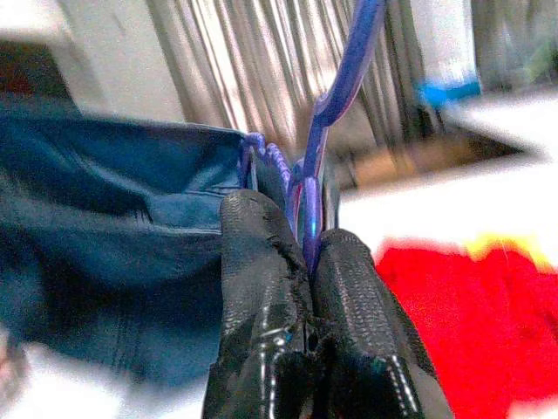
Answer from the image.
- additional distance the spot at (316, 244) beyond the spot at (262, 280): 2.1 centimetres
- the spot at (293, 260) z distance from camera: 6.8 centimetres
- straight-line distance the spot at (335, 313) to the spot at (255, 225): 2.5 centimetres
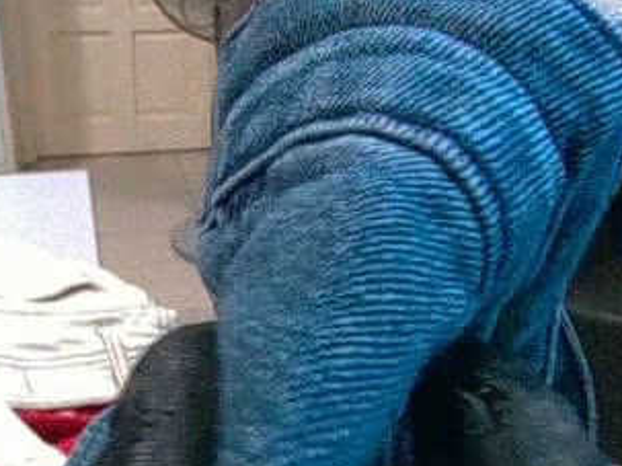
- the spot at (608, 134) z distance from camera: 9.9 centimetres
- straight-line distance the spot at (311, 403) to the spot at (31, 222): 87.0 centimetres
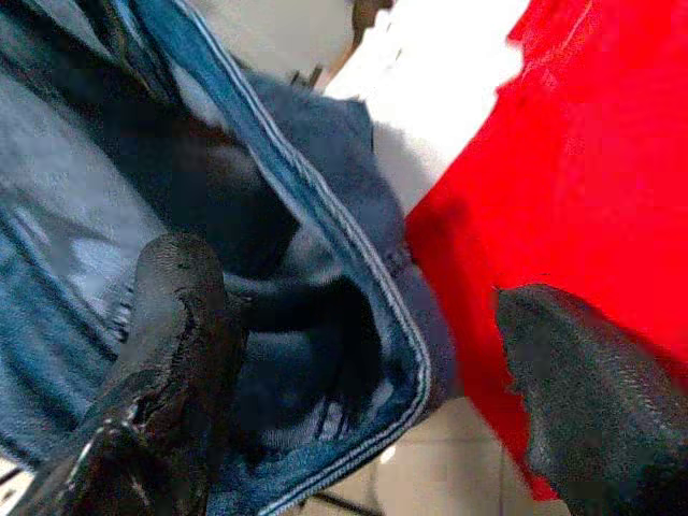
- the spot at (584, 454) z distance from camera: 7.0 centimetres
- straight-line distance the spot at (563, 420) to the spot at (196, 432): 6.2 centimetres
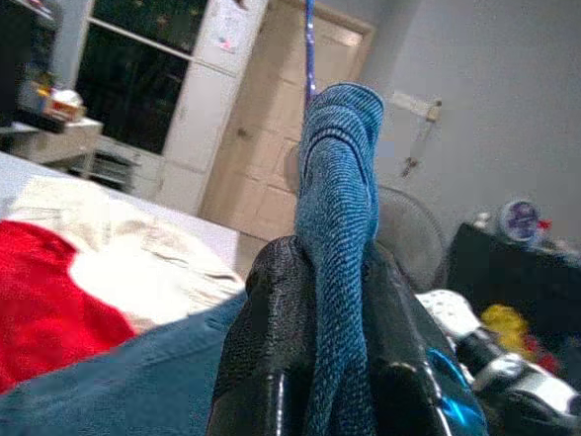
- the spot at (316, 230) z distance from camera: 7.3 centimetres
- straight-line distance the spot at (352, 305) to the spot at (541, 397): 40.5 centimetres
